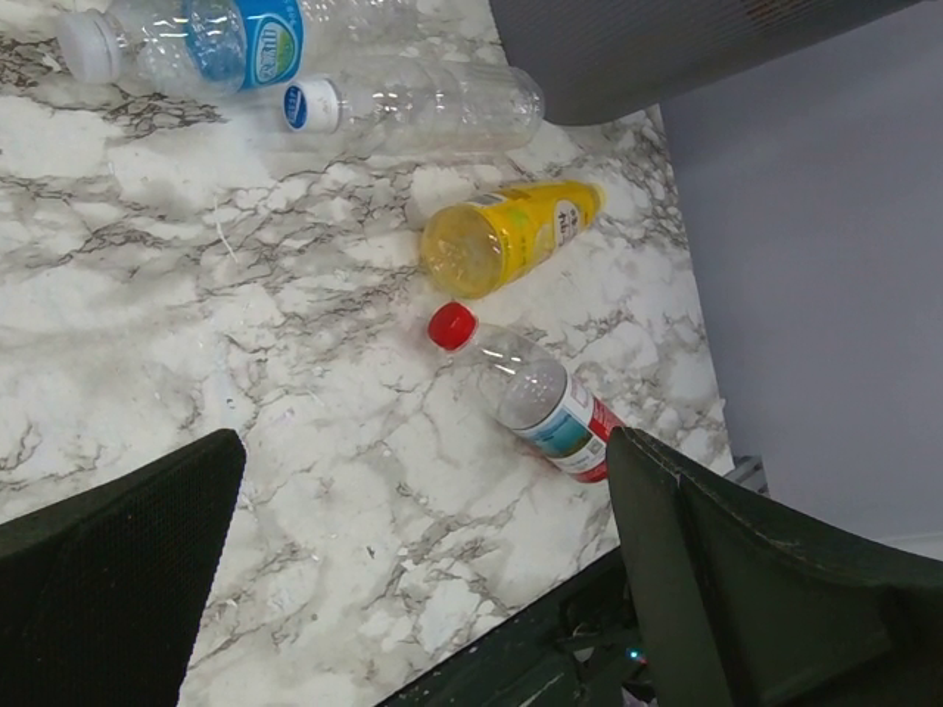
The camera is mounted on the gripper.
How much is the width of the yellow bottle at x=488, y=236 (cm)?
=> I'd say 6.0 cm.
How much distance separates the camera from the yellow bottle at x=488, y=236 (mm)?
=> The camera is 430 mm from the yellow bottle at x=488, y=236.
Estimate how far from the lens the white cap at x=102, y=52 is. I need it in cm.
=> I'd say 29.9 cm.
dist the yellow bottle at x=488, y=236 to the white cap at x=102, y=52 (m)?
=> approx 0.239 m
